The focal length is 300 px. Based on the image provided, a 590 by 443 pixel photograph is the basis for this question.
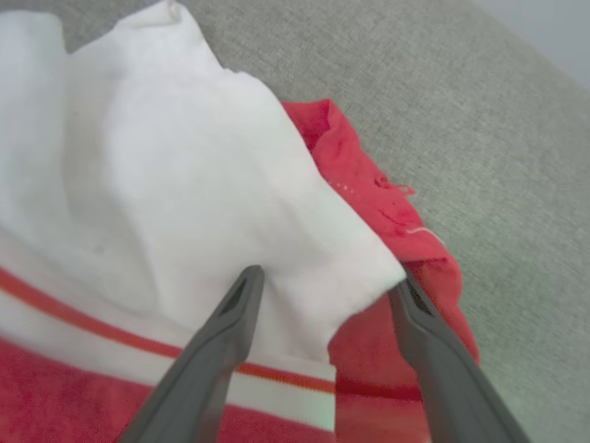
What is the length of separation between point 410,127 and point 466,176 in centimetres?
3.6

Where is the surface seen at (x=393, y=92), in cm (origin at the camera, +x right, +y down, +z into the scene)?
(4.7, -6.2, 14.3)

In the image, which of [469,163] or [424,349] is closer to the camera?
[424,349]

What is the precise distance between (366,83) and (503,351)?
0.465 feet

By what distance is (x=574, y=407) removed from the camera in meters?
0.136

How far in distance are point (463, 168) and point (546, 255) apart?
0.062 m

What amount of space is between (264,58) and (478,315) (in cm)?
15.3

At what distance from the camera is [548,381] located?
0.136m

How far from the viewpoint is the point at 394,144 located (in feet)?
0.454

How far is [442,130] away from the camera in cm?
14.3

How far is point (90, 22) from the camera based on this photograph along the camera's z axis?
0.427 feet

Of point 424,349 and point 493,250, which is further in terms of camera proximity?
point 493,250

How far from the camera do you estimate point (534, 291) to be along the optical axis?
13.9 cm

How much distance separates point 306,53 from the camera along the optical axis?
0.140 m

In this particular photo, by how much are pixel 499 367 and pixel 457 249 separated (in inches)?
2.29

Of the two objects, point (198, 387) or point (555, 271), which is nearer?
point (198, 387)

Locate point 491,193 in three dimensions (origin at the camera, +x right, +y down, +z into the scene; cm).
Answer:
(9.7, -1.4, 14.2)

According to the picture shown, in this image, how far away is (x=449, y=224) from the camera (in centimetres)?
13.7

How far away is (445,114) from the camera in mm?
145

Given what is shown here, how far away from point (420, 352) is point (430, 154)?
0.098 metres

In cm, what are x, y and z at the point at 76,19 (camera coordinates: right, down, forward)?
(-9.3, -8.6, 13.0)
